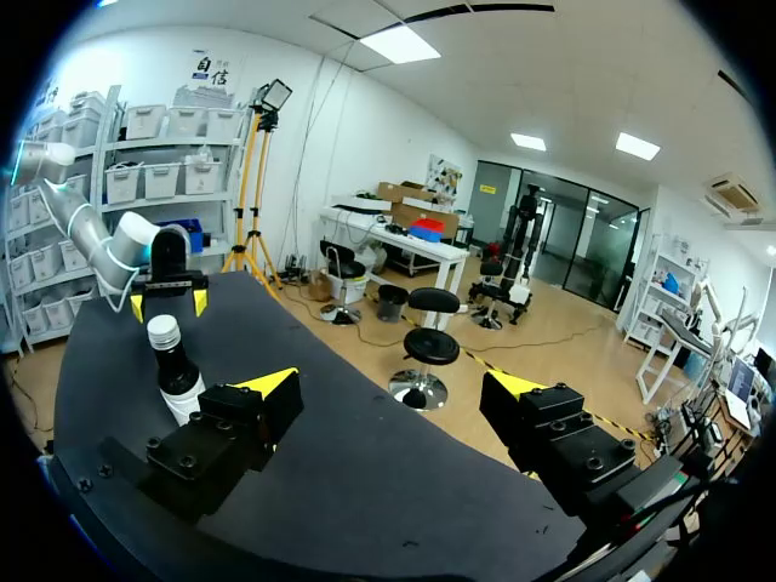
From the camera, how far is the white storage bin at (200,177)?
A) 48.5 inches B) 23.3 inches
A) 48.5 inches

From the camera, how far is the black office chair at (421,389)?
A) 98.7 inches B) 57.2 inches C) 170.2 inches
B) 57.2 inches

